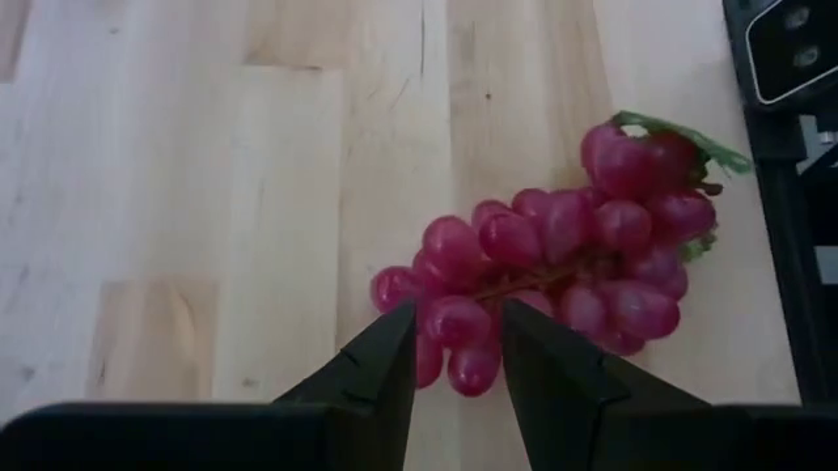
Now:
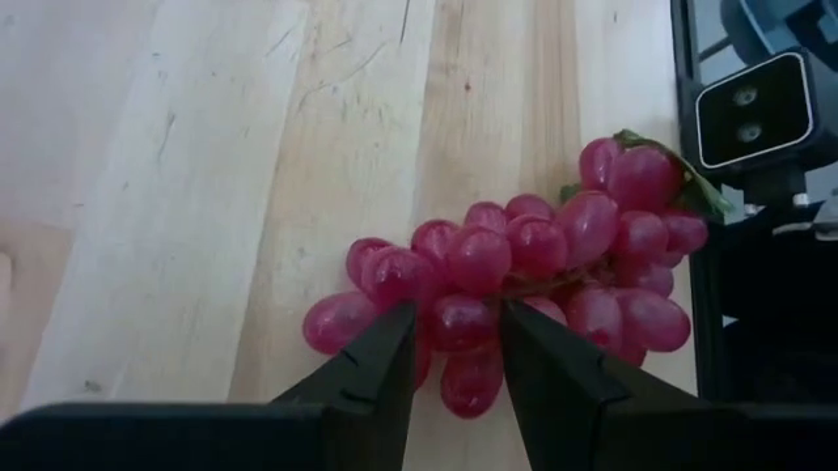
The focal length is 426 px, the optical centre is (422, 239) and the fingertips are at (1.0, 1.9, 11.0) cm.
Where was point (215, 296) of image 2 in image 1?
[312, 315]
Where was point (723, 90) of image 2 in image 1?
[774, 15]
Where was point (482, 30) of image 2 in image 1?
[495, 40]
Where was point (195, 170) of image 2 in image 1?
[283, 220]
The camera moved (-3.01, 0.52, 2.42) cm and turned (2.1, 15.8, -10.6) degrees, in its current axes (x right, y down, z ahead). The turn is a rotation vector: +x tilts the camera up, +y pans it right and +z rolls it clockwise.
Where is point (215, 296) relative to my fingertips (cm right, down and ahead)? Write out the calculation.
Same point in image 1: (312, 315)
Lens distortion: small
Without the rotation = (312, 315) rotated by (-2.1, -15.8, 10.6) degrees = (156, 306)
Parallax in x = 156 - 215 = -59 px
Pixels from centre = 156 - 422 = -266 px
Depth = (focal length * move right - pixels from centre * move ahead) / parallax = (426 * (-3.01) - (-266) * 2.42) / (-59) = (-1282.26 - (-643.72)) / (-59) = -638.54 / (-59) = 10.8 cm
Right of the camera = (x - centre x) * depth / focal length = (215 - 422) * 10.8 / 426 = -5.2 cm
Down from the camera = (y - centre y) * depth / focal length = (296 - 239) * 10.8 / 426 = 1.4 cm
From the fingertips = (right, down, depth) - fingertips = (-5.2, 1.4, 10.8) - (1.0, 1.9, 11.0) = (-6.2, -0.5, -0.2) cm
Between the fingers? no
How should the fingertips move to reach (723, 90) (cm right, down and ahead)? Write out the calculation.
Same point in image 1: (774, 15)
Lens distortion: small
Without the rotation = (774, 15) rotated by (-2.1, -15.8, 10.6) degrees = (632, 116)
Parallax in x = 632 - 723 = -91 px
Pixels from centre = 632 - 422 = 210 px
Depth = (focal length * move right - pixels from centre * move ahead) / parallax = (426 * (-3.01) - 210 * 2.42) / (-91) = (-1282.26 - 508.2) / (-91) = -1790.46 / (-91) = 19.7 cm
Right of the camera ≈ 14.1 cm
Down from the camera ≈ -7.0 cm
From the fingertips = (right, down, depth) - fingertips = (14.1, -7.0, 19.7) - (1.0, 1.9, 11.0) = (13.1, -8.9, 8.7) cm
Between the fingers? no
